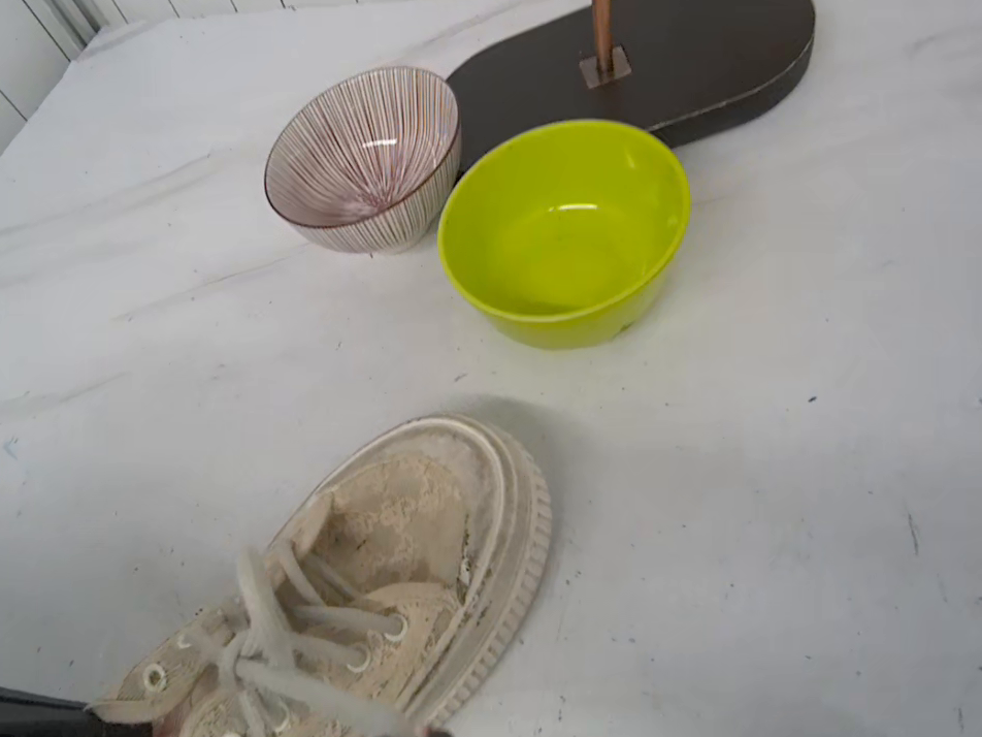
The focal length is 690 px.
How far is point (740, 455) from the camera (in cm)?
29.0
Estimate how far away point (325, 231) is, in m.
0.370
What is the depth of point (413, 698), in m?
0.248
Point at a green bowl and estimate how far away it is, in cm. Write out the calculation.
Pixel: (573, 206)
Edge pixels: (460, 181), (663, 272)
Apparent span = √((663 - 460)² + (272 - 181)²) = 222 px
Real span ≈ 10.9 cm
Depth = focal length · real span / apparent span = 690 · 10.9 / 222 = 33.9 cm
